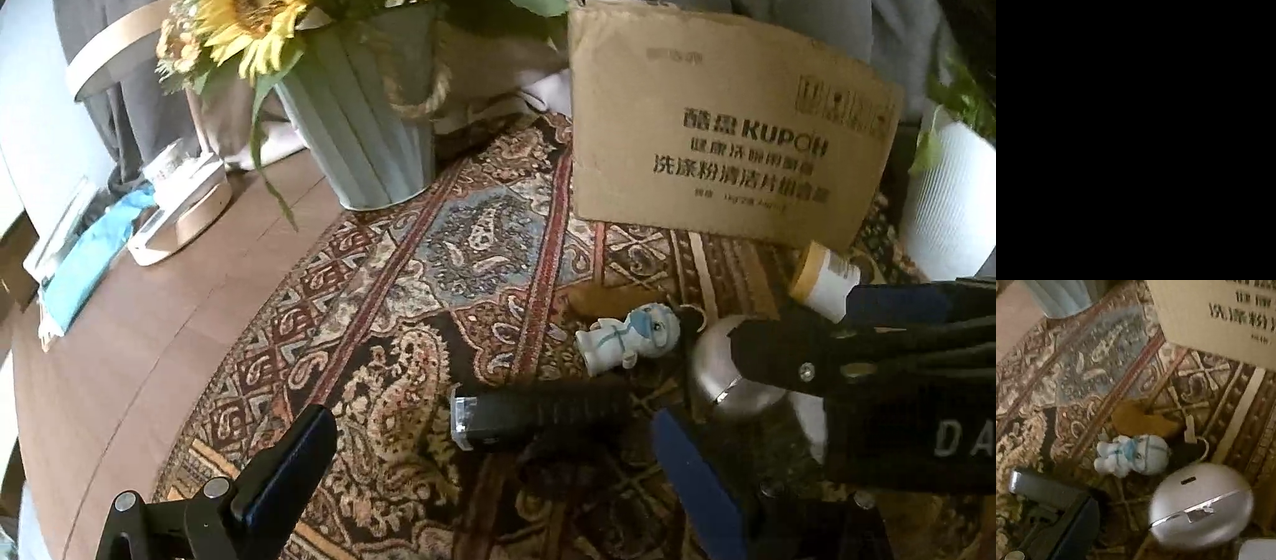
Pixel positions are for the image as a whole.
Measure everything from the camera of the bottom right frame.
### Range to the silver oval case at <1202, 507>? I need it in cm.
14.9 cm

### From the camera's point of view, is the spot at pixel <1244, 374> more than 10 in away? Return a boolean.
false

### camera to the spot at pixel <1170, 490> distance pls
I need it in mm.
163 mm

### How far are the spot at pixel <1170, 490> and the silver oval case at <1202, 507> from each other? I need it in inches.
0.8 in

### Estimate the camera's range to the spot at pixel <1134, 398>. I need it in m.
0.241 m

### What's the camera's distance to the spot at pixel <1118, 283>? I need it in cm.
35.5 cm

